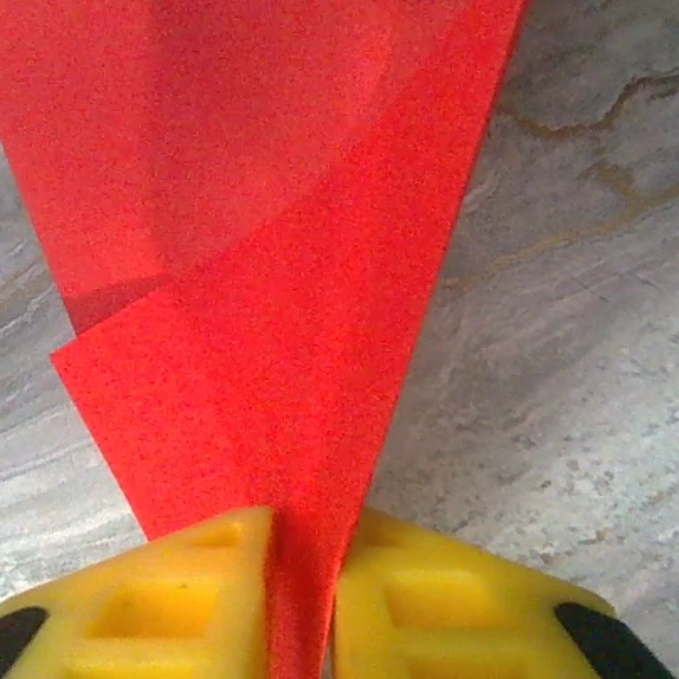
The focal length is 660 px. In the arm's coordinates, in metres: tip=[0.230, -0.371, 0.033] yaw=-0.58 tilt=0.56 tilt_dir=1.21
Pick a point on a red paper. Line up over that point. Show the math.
Red paper: pixel (239, 86)
Spot straight below the gripper: (296, 541)
Gap right in the image ≈ -0.011 m
Gap up in the image ≈ 0.071 m
Image right, in the arm's axes = (cos(yaw), sin(yaw)) = (cos(-0.58), sin(-0.58)) = (0.836, -0.548)
Image up, in the arm's axes = (-sin(yaw), cos(yaw)) = (0.548, 0.836)
Move = gap right * image right + gap up * image up = -0.011 * (0.836, -0.548) + 0.071 * (0.548, 0.836) = (0.030, 0.065) m
Goal = tip + move = (0.230, -0.371) + (0.030, 0.065) = (0.260, -0.306) m
Length of the move = sqrt(0.030^2 + 0.065^2) = 0.072 m
Lined up already (within 0.02 m)? 0.072 >= 0.02, so no
